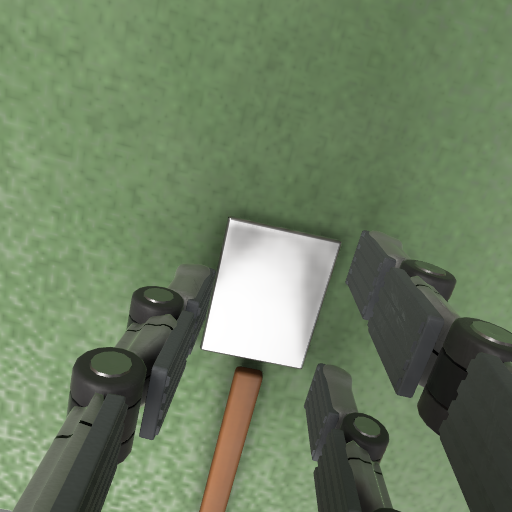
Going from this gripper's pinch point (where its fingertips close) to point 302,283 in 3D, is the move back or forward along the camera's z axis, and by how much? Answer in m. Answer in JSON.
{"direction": "forward", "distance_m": 0.032}

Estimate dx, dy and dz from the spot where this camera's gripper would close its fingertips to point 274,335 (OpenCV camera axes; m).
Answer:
(0.003, 0.007, 0.040)

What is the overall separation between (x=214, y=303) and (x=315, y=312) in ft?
0.134

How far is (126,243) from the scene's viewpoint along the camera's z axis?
17.5cm

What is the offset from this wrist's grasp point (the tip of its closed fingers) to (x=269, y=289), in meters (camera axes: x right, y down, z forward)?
(0.001, -0.013, 0.032)

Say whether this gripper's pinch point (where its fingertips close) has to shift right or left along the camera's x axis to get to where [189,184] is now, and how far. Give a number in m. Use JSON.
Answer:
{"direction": "left", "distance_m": 0.029}

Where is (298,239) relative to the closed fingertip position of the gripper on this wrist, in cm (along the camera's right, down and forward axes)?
(1.2, -3.2, 2.5)

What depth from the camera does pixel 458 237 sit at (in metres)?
0.175

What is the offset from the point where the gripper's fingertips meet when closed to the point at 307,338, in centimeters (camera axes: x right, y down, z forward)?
(1.7, 0.8, 4.0)

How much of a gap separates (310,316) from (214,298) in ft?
0.130

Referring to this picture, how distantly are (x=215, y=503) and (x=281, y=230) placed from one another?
135 millimetres

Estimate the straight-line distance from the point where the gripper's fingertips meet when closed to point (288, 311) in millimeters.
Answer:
37

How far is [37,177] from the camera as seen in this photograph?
0.166 metres

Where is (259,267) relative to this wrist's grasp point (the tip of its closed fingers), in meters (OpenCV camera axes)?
(-0.003, -0.021, 0.029)

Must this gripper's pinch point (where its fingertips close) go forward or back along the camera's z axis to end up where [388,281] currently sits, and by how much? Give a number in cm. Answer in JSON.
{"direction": "back", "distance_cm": 2.9}

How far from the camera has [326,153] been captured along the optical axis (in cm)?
16.4

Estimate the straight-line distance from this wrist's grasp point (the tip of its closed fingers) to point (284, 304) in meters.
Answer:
0.036

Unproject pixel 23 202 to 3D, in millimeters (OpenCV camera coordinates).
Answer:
(-88, -20, 169)

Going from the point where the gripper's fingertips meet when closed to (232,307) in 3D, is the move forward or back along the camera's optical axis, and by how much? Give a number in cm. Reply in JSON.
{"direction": "forward", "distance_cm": 3.5}

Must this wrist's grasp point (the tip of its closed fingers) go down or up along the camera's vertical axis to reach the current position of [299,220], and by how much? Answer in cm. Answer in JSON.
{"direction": "up", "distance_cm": 3.9}
